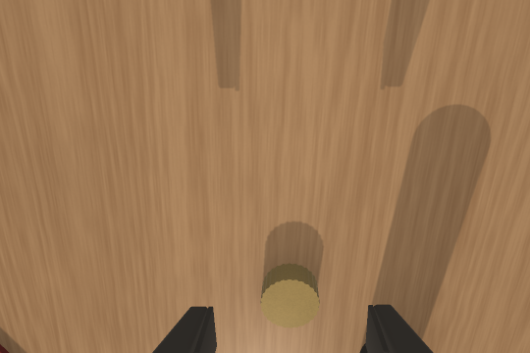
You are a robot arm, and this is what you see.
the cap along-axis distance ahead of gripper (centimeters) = 3.0
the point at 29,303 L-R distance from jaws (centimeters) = 11.8 left
